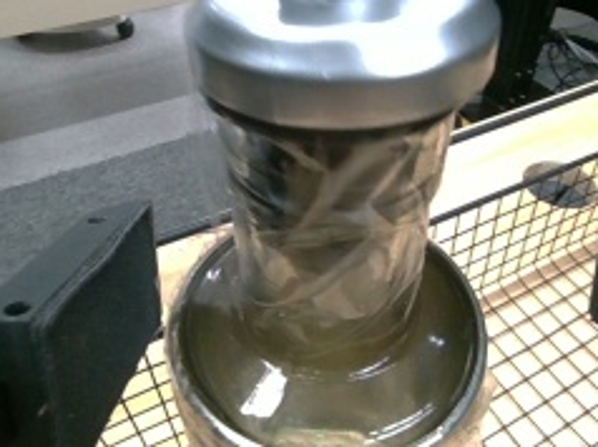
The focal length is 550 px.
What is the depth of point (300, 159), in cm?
5.9
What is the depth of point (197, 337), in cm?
9.0
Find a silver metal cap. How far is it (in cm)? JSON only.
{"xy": [345, 46], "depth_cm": 5.2}
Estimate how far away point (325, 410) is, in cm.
8.1
